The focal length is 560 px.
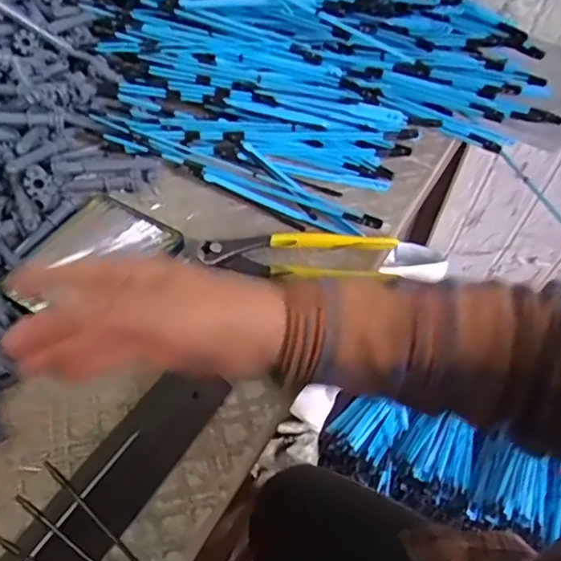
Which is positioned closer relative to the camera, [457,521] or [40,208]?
[40,208]

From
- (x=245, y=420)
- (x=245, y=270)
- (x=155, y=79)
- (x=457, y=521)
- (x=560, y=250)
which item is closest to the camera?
(x=245, y=420)

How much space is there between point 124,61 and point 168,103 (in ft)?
0.243

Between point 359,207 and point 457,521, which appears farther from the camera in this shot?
point 457,521

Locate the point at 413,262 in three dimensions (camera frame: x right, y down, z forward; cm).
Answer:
(20.5, -2.8, 87.8)

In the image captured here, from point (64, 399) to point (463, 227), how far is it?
0.718 meters

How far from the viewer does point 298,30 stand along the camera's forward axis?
1.811ft

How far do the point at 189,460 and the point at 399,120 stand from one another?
35.6 centimetres

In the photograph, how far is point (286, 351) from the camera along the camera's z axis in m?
0.308

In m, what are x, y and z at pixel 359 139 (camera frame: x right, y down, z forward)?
(0.075, -0.133, 0.538)

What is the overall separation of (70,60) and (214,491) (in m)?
0.466

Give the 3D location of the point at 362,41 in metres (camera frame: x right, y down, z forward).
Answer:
(0.077, -0.227, 0.544)

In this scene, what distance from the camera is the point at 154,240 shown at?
18.72 inches

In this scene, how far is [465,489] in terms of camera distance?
0.907 meters

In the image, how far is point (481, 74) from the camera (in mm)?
561

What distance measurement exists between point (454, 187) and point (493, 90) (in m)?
0.329

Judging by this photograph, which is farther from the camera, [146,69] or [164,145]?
[146,69]

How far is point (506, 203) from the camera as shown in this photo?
836 millimetres

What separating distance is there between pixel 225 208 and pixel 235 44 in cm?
18.0

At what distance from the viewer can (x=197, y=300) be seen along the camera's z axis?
284 mm

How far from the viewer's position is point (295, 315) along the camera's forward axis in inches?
12.01

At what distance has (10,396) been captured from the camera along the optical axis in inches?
15.13

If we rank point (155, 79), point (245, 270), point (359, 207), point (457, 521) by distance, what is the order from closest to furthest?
point (245, 270) → point (359, 207) → point (155, 79) → point (457, 521)
